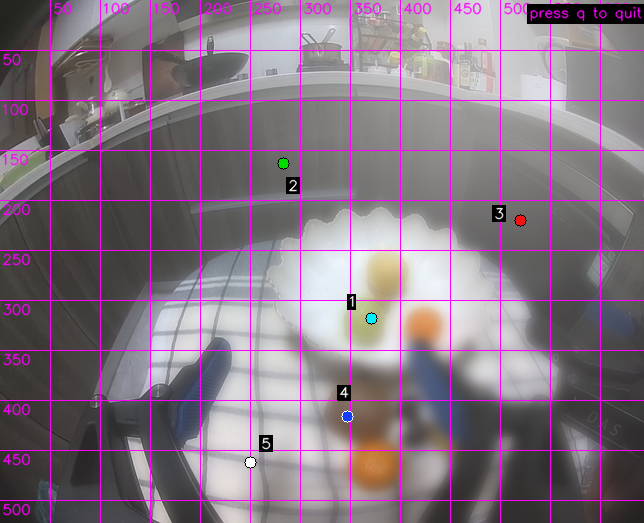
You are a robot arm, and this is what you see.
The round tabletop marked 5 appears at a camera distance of 18.0 cm.
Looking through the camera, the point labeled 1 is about 25.7 cm away.
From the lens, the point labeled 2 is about 71.9 cm away.
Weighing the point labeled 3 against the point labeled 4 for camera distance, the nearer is the point labeled 4.
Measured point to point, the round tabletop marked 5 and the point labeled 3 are 74.8 cm apart.
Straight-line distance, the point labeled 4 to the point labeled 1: 10.9 cm.
